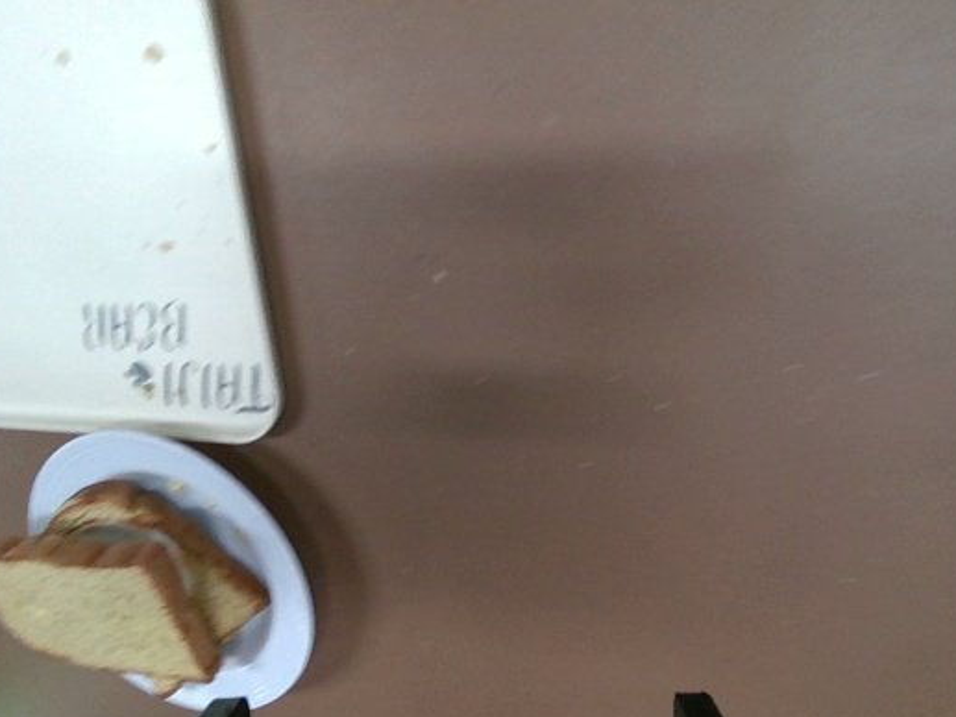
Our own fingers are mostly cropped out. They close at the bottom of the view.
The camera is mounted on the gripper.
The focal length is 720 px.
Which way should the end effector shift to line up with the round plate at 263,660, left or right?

Left.

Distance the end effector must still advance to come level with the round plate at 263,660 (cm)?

32.1 cm.

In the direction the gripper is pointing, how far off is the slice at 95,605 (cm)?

27.3 cm.

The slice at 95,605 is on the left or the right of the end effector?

Left.

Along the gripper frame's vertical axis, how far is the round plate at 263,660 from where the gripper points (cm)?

Down: 12.7 cm.

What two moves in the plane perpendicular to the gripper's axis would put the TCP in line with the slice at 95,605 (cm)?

Left: 24.6 cm, down: 7.1 cm.

